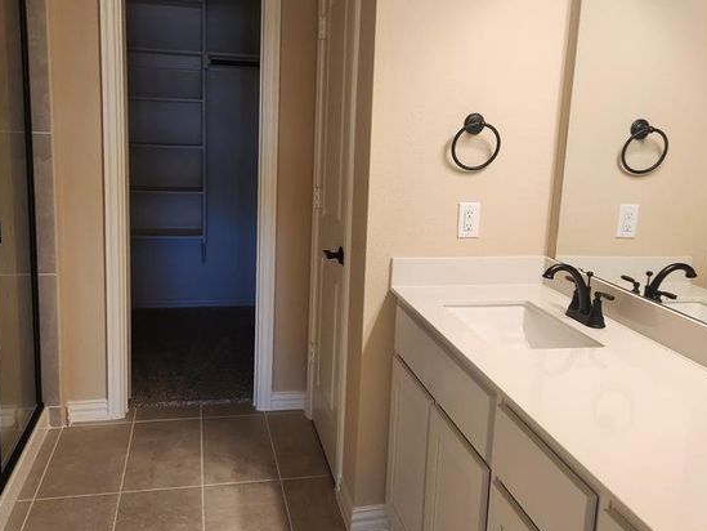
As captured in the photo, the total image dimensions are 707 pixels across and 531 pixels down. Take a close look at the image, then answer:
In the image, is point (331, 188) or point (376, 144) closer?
point (376, 144)

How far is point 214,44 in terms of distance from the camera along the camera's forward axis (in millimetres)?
4500

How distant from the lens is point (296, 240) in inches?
123

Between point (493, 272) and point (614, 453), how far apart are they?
1131 mm

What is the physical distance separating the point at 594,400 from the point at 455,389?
1.33 ft

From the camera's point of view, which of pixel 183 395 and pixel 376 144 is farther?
pixel 183 395

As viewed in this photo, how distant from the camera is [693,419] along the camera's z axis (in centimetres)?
130

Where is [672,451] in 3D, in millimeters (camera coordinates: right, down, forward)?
(568, 330, 1164)

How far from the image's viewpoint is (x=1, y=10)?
92.6 inches

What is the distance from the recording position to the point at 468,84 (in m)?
2.08

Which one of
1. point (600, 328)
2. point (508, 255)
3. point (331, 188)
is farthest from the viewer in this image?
point (331, 188)

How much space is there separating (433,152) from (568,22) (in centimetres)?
62

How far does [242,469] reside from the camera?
2.74 m

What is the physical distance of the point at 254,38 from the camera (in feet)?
15.0

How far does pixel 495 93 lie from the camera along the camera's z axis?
6.93 ft

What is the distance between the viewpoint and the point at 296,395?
330 centimetres

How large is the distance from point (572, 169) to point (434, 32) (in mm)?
642

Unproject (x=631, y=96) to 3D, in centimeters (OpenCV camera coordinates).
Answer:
(84, -51, 193)

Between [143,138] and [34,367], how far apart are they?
86.1 inches

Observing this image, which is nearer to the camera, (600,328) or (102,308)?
(600,328)

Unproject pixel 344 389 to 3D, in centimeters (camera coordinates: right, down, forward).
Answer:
(-3, 47, 244)

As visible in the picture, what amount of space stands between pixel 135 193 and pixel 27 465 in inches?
94.7

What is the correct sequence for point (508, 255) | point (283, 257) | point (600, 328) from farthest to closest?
1. point (283, 257)
2. point (508, 255)
3. point (600, 328)
